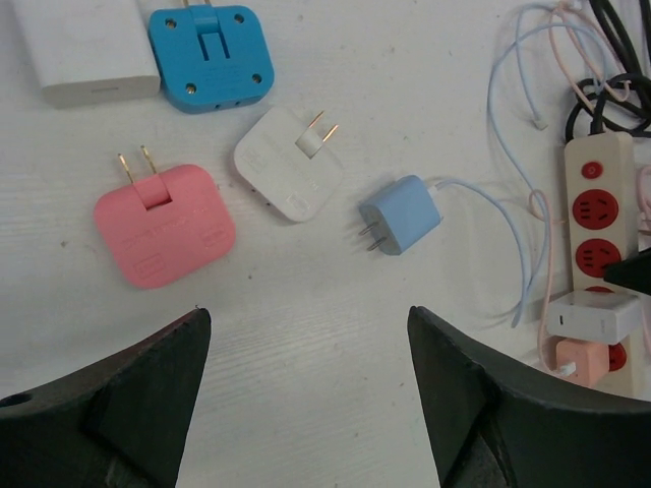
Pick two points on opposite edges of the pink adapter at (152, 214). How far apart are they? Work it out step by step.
Actual size: about 6.3 cm
Edge pixels: (105, 238), (213, 184)
Size in pixels = sqrt((213 - 105)^2 + (238 - 184)^2) = 121 px
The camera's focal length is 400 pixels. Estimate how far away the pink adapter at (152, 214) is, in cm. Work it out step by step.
Depth = focal length * actual size / size in pixels = 400 * 6.3 / 121 = 20.8 cm
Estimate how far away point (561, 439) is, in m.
0.05
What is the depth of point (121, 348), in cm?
21.8
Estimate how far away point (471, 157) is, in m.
0.34
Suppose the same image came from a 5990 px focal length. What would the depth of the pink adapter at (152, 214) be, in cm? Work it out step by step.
Depth = focal length * actual size / size in pixels = 5990 * 6.3 / 121 = 311.9 cm
